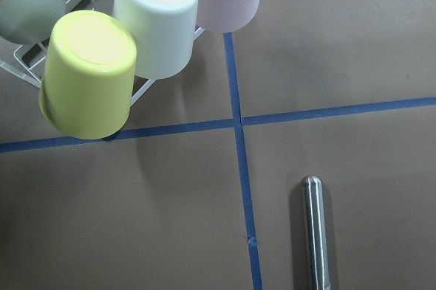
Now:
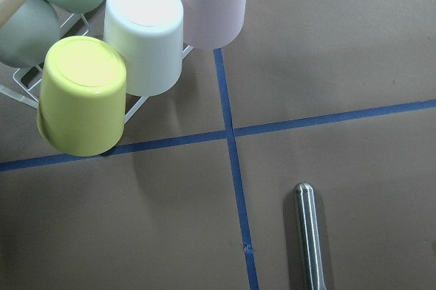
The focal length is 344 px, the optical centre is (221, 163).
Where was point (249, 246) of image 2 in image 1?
[253, 239]
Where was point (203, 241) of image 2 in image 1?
[206, 232]
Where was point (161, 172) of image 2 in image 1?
[165, 159]
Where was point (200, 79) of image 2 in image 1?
[209, 65]
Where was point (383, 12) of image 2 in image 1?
[399, 3]
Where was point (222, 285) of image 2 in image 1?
[224, 277]
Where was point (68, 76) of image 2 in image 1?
[75, 52]
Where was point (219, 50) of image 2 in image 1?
[230, 35]
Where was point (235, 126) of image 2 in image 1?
[243, 115]
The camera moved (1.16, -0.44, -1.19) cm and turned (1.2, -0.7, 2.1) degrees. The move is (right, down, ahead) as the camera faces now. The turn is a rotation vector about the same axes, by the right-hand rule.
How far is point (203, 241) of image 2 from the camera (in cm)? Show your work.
Same point in image 1: (206, 232)
Lens distortion: small
Corrected for the turn = (206, 232) rotated by (-1.2, 0.7, -2.1) degrees = (213, 240)
Shift in x = 213 - 203 = 10 px
Pixels from centre = 213 - 221 = -8 px
Depth = (focal length × move right - pixels from centre × move ahead) / shift = (344 × 1.16 - (-8) × (-1.19)) / 10 = (399.04 - 9.52) / 10 = 389.52 / 10 = 39.0 cm
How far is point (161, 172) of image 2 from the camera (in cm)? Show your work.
Same point in image 1: (165, 159)
Lens distortion: small
Corrected for the turn = (165, 159) rotated by (-1.2, 0.7, -2.1) degrees = (169, 168)
Shift in x = 169 - 161 = 8 px, too small to triangulate
Depth by eye ≈ 39.9 cm
